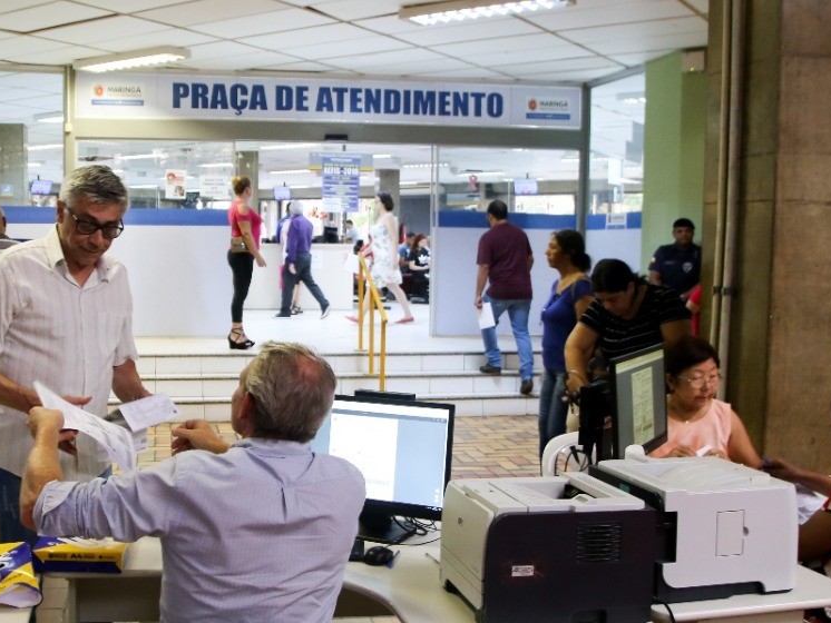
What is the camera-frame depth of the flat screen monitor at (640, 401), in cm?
257.2
